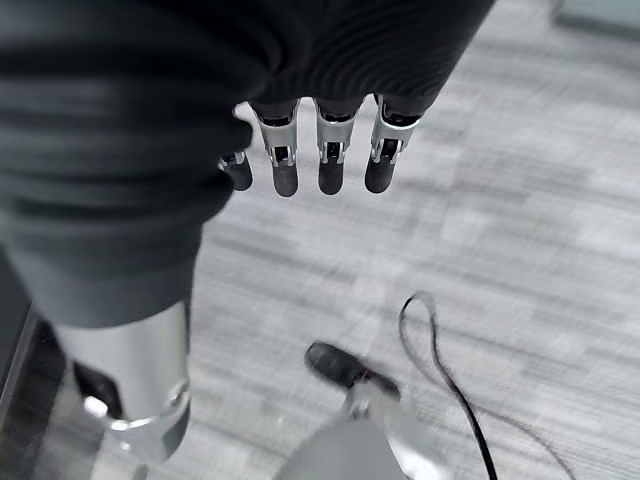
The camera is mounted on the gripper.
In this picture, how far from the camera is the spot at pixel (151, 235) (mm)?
about 59 mm
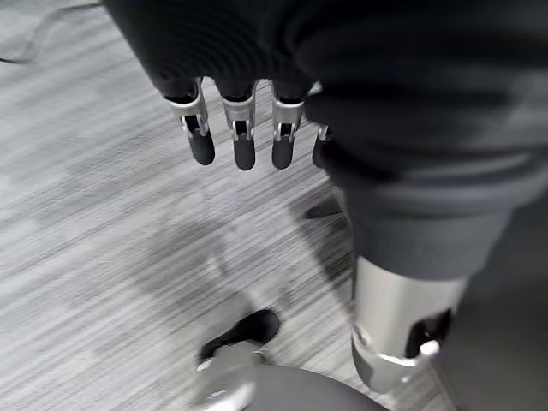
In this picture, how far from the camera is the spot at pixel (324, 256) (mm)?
about 630 mm
